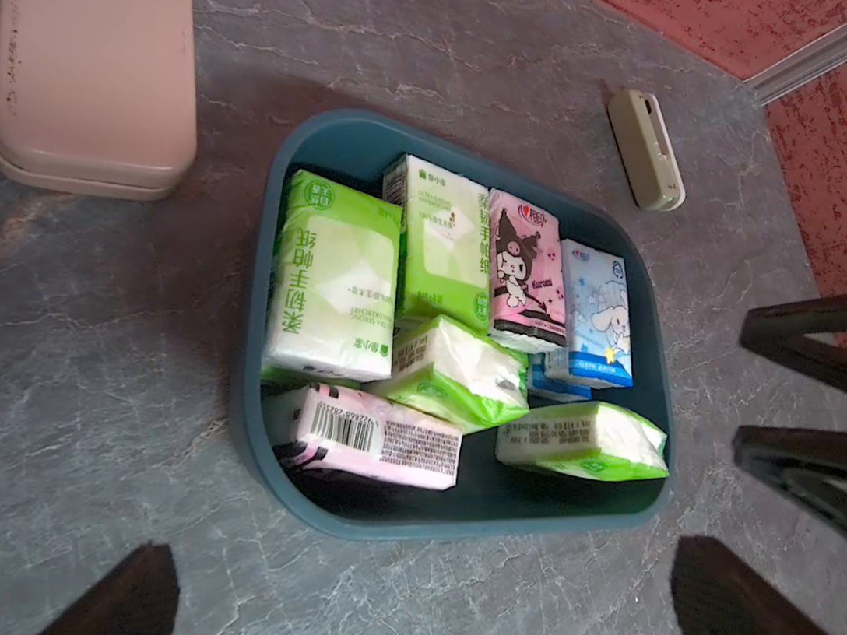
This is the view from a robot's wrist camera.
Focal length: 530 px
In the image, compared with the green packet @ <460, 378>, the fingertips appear lower.
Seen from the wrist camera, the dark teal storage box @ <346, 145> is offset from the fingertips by 1.4 inches to the left.
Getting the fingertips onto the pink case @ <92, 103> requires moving 5.1 inches to the left, 2.0 inches up and 5.8 inches forward.
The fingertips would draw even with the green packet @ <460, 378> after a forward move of 4.2 inches.
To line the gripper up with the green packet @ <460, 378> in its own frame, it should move 0.5 inches to the right and 1.7 inches down.
